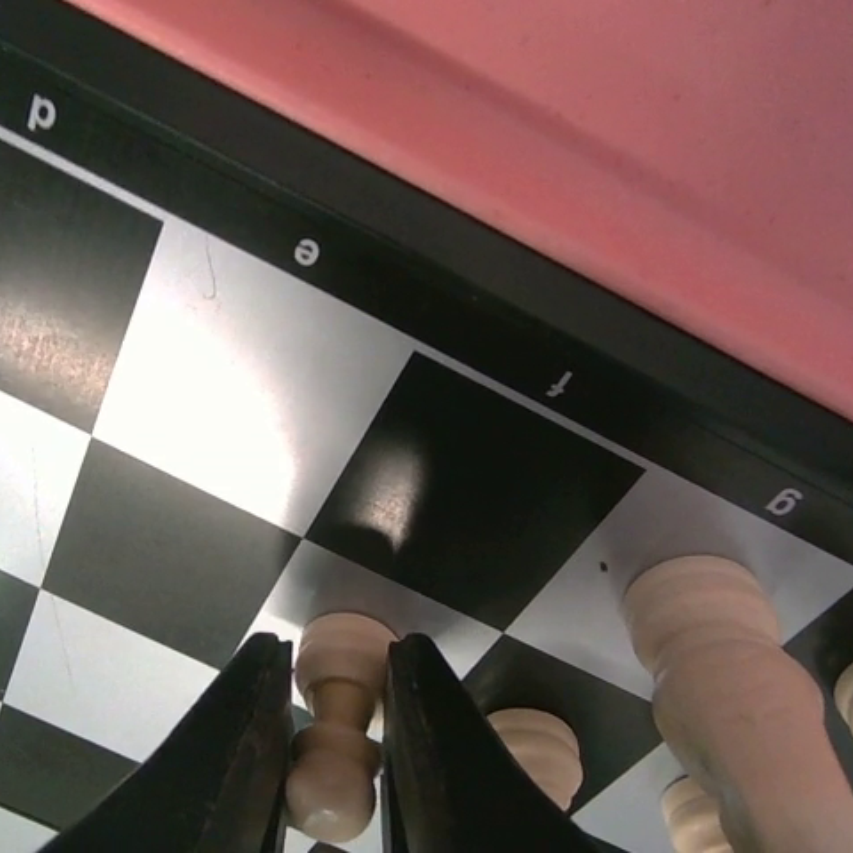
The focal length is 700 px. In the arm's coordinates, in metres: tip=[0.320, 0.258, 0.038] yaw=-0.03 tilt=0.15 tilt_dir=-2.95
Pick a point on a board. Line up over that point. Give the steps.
Board: pixel (84, 445)
Going straight down, the gripper lands at: (344, 672)
Offset right in the image: about -0.037 m
Offset up in the image: about 0.029 m
Image right, in the arm's axes = (cos(yaw), sin(yaw)) = (cos(-0.03), sin(-0.03)) = (1.000, -0.030)
Image up, in the arm's axes = (-sin(yaw), cos(yaw)) = (0.030, 1.000)
Move = offset right * image right + offset up * image up = -0.037 * (1.000, -0.030) + 0.029 * (0.030, 1.000) = (-0.036, 0.030) m
Goal = tip + move = (0.320, 0.258) + (-0.036, 0.030) = (0.284, 0.288) m
Distance to move = sqrt((-0.036)^2 + 0.030^2) = 0.047 m
Lined up before moving (within 0.02 m)? 0.047 >= 0.02, so no
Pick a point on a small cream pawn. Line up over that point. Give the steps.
Small cream pawn: pixel (542, 745)
Going straight down, the gripper lands at: (344, 672)
Offset right in the image: about 0.028 m
Offset up in the image: about -0.013 m
Image right, in the arm's axes = (cos(yaw), sin(yaw)) = (cos(-0.03), sin(-0.03)) = (1.000, -0.030)
Image up, in the arm's axes = (-sin(yaw), cos(yaw)) = (0.030, 1.000)
Move = offset right * image right + offset up * image up = 0.028 * (1.000, -0.030) + (-0.013) * (0.030, 1.000) = (0.028, -0.014) m
Goal = tip + move = (0.320, 0.258) + (0.028, -0.014) = (0.348, 0.244) m
Distance to move = sqrt(0.028^2 + (-0.014)^2) = 0.031 m
Lined up before moving (within 0.02 m)? 0.031 >= 0.02, so no
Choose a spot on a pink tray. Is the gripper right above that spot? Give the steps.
Pink tray: pixel (701, 155)
Going straight down, the gripper lands at: (344, 672)
Offset right in the image: about 0.037 m
Offset up in the image: about 0.065 m
Image right, in the arm's axes = (cos(yaw), sin(yaw)) = (cos(-0.03), sin(-0.03)) = (1.000, -0.030)
Image up, in the arm's axes = (-sin(yaw), cos(yaw)) = (0.030, 1.000)
Move = offset right * image right + offset up * image up = 0.037 * (1.000, -0.030) + 0.065 * (0.030, 1.000) = (0.039, 0.064) m
Goal = tip + move = (0.320, 0.258) + (0.039, 0.064) = (0.359, 0.322) m
Distance to move = sqrt(0.039^2 + 0.064^2) = 0.075 m
Lined up (within 0.02 m)? 0.075 >= 0.02, so no
